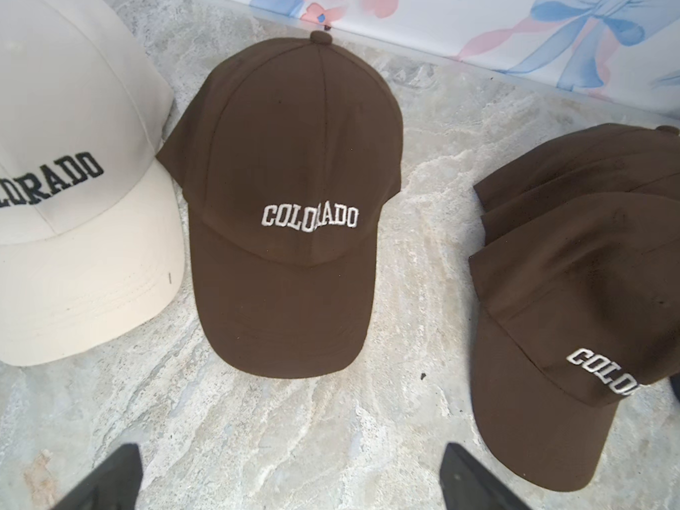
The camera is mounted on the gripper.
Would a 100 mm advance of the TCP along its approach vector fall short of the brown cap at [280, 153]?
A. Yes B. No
A. Yes
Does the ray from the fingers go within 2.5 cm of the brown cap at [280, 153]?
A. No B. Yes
A. No
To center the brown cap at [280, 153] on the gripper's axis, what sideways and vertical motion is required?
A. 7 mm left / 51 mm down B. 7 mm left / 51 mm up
B. 7 mm left / 51 mm up
